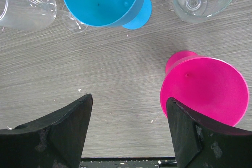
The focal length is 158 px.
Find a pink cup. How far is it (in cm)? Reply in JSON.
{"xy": [205, 87], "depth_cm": 16.4}
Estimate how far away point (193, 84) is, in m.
0.166
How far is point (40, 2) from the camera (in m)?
0.203
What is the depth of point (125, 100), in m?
0.357
